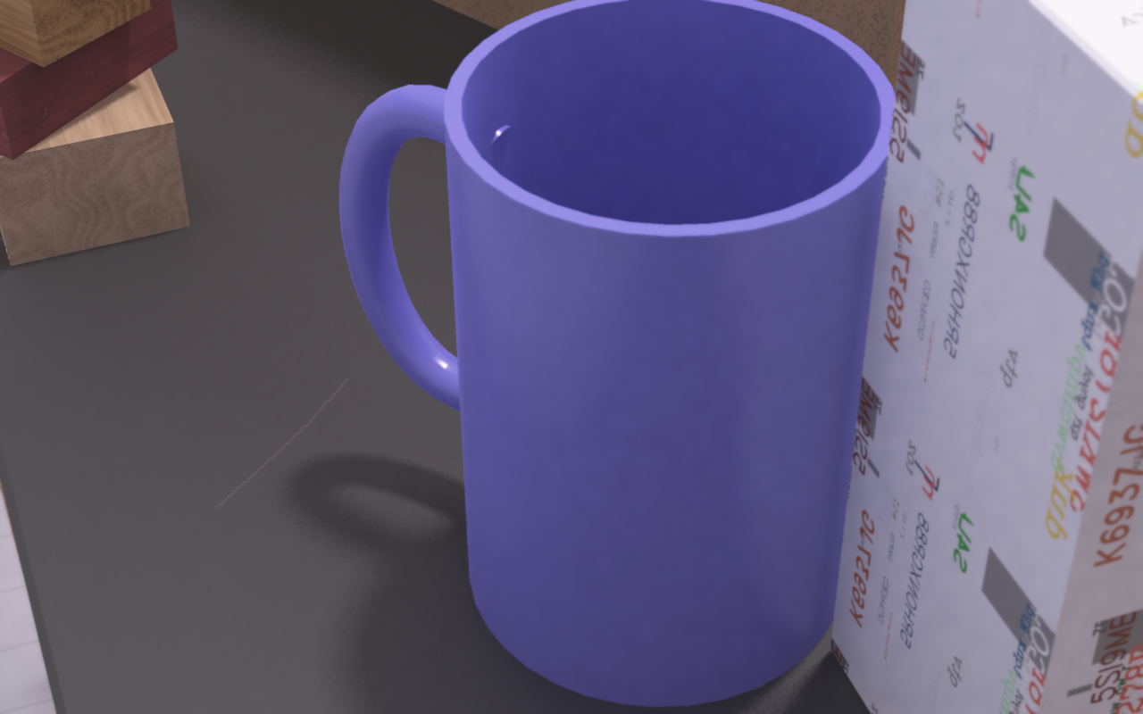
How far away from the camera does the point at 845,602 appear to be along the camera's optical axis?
1.241 feet

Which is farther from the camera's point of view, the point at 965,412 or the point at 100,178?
the point at 100,178

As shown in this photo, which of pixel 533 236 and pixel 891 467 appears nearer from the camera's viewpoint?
pixel 533 236

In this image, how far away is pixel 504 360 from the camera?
1.122 feet

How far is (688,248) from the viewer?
311 mm

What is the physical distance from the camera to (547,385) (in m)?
0.337

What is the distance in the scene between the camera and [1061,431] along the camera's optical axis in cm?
28.3

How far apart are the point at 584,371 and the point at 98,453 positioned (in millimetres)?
153

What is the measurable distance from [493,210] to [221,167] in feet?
0.720

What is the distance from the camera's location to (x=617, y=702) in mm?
382

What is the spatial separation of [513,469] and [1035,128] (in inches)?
4.94

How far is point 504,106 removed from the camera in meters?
0.364

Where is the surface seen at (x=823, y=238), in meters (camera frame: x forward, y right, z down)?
(0.319, 0.041, -0.019)

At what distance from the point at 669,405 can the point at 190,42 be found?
0.294m

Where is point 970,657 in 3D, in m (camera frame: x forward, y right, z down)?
(0.330, 0.067, 0.051)

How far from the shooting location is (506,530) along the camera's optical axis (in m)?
0.370

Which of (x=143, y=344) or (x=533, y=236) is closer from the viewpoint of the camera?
(x=533, y=236)
